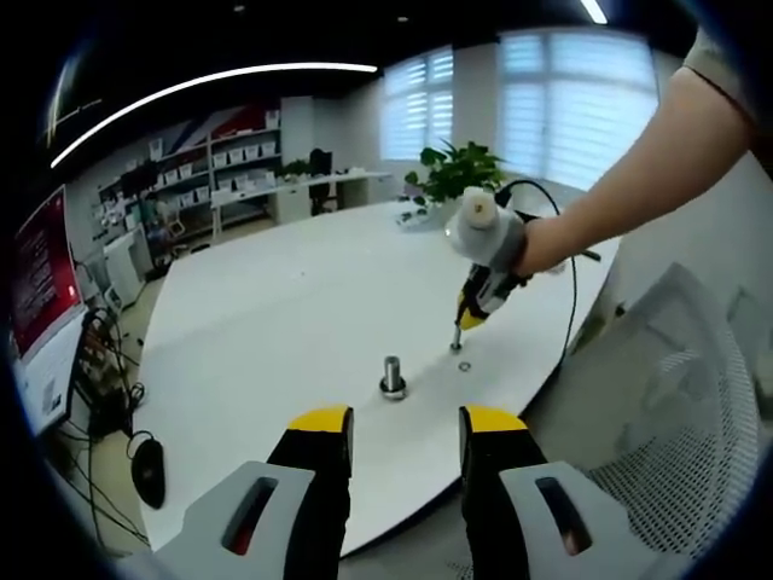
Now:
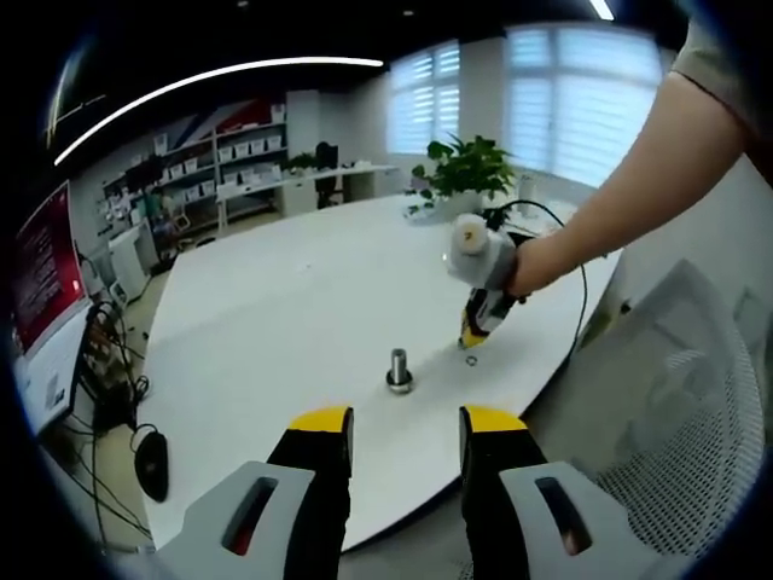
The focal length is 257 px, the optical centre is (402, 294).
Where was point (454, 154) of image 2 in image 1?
[447, 160]
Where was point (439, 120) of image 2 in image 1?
[432, 126]
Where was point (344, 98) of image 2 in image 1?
[338, 104]
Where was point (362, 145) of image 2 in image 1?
[356, 152]
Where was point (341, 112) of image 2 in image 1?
[334, 119]
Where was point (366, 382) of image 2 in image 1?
[360, 389]
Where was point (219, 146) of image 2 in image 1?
[213, 152]
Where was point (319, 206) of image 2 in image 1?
[313, 212]
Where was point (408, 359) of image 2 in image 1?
[402, 366]
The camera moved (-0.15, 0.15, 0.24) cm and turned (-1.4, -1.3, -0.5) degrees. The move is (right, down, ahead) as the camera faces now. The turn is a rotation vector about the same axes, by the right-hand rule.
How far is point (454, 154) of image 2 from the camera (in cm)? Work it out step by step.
In image 1: (447, 160)
Lens distortion: too large to triangulate
Depth by eye ≈ 91.6 cm
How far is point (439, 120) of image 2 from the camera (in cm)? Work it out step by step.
In image 1: (432, 126)
Lens distortion: too large to triangulate
Depth by eye ≈ 286.7 cm
